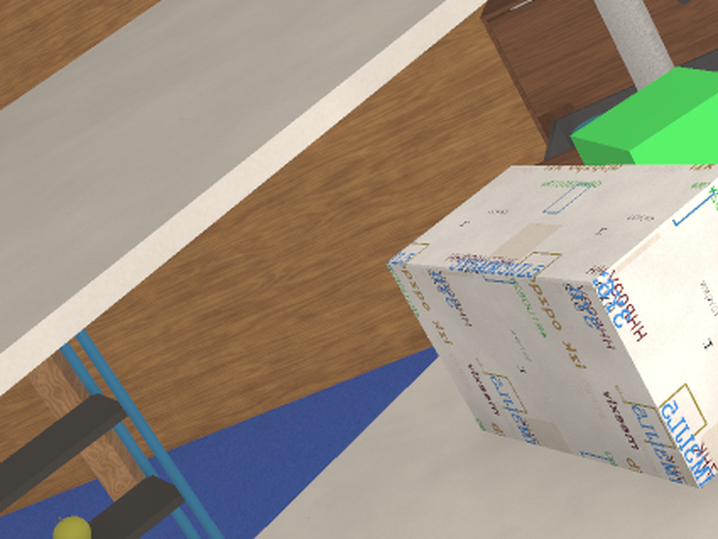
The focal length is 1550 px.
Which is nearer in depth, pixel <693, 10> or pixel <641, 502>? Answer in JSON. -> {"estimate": "pixel <641, 502>"}
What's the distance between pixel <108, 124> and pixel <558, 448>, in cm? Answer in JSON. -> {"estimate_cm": 21.2}
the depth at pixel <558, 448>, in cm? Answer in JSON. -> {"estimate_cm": 53.3}
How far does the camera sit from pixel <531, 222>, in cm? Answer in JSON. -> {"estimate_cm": 51.4}
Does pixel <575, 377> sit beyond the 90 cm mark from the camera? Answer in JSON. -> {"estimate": false}
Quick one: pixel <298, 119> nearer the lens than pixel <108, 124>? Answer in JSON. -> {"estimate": true}
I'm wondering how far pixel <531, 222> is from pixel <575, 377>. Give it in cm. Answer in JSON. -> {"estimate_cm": 5.7}
